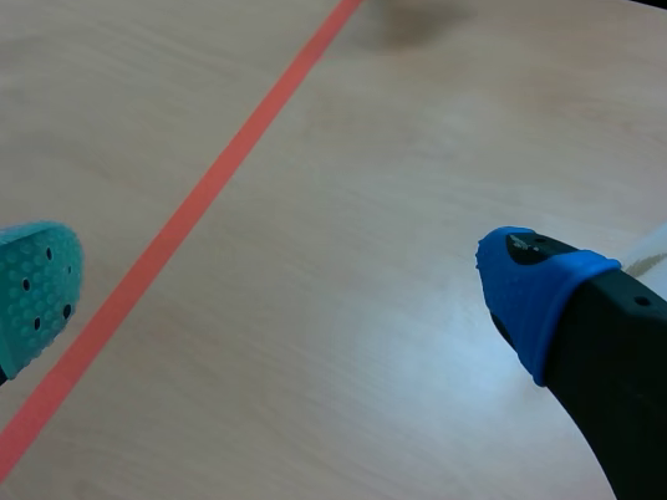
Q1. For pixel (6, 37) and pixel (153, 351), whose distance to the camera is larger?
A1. pixel (6, 37)

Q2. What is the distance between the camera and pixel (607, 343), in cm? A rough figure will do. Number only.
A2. 8

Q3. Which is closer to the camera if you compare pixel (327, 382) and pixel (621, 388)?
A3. pixel (621, 388)

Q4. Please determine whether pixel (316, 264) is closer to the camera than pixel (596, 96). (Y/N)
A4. Y

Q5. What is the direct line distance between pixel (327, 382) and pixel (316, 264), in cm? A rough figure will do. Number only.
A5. 9

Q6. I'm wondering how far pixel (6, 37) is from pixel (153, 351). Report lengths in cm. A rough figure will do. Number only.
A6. 37

